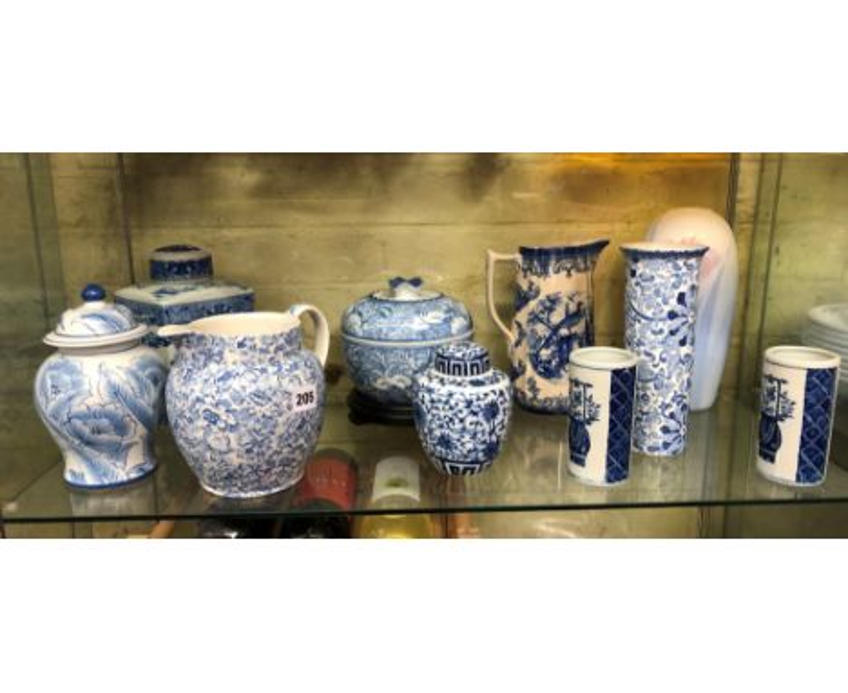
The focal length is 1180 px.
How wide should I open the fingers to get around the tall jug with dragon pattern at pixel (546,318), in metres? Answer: 0.13
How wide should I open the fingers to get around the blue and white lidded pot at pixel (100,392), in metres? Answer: 0.14
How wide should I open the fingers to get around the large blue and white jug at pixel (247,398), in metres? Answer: 0.20
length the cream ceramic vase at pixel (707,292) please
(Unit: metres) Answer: 0.24
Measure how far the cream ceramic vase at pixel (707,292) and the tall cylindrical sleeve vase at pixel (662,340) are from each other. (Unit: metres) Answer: 0.12
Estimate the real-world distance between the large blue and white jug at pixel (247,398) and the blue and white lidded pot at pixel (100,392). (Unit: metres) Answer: 0.17
